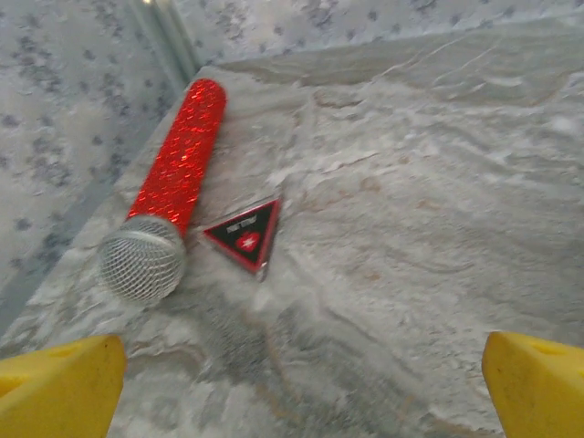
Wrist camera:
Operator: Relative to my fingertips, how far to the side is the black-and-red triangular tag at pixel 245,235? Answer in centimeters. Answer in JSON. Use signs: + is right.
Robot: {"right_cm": -3.7}
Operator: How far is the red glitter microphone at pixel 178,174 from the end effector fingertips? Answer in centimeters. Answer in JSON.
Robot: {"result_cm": 19.8}
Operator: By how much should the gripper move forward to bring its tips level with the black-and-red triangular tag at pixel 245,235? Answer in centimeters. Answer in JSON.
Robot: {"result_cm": 14.3}
